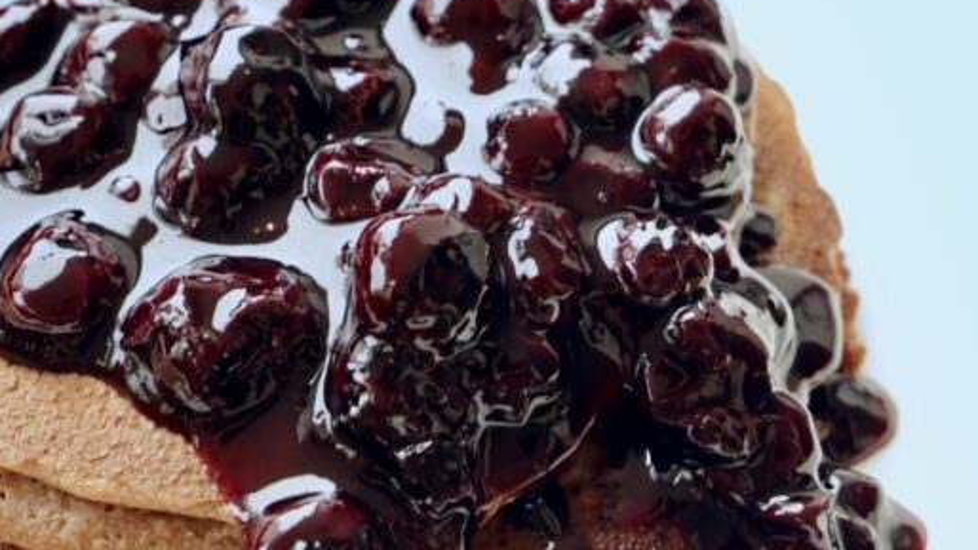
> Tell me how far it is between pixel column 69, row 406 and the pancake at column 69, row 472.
approximately 0.7 centimetres
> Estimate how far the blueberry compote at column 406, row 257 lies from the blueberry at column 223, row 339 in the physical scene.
approximately 1.9 centimetres
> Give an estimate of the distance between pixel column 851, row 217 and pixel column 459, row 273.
approximately 6.3 centimetres
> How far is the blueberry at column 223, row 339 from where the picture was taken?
approximately 27.9 centimetres
